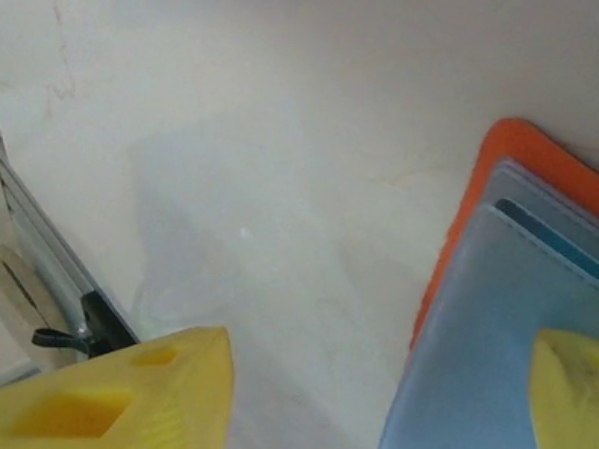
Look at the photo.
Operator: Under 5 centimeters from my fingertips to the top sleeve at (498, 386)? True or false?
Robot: True.
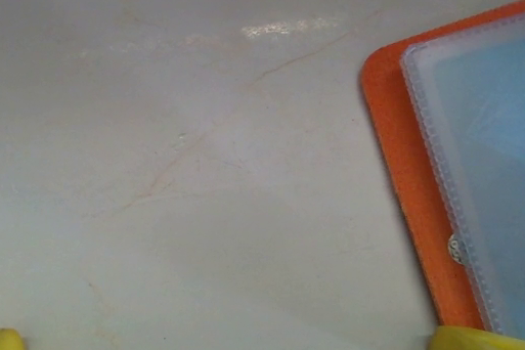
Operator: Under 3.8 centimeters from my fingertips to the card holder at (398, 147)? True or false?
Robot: False.
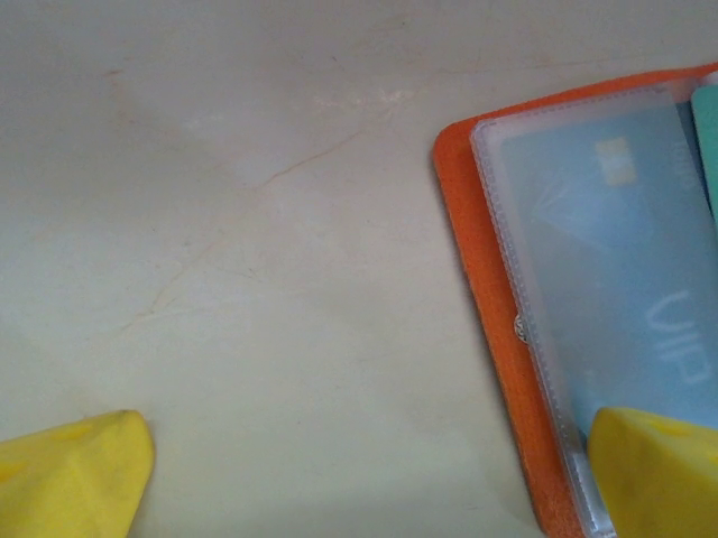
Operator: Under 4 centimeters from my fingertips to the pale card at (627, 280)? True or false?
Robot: False.
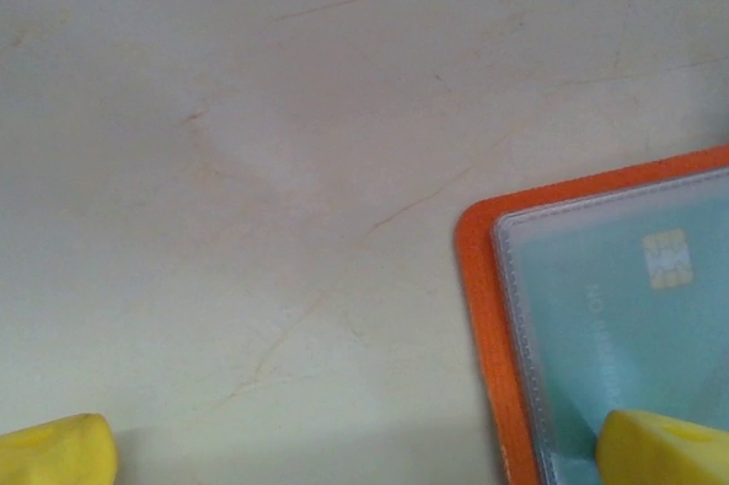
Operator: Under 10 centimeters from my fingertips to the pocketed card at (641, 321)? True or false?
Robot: True.
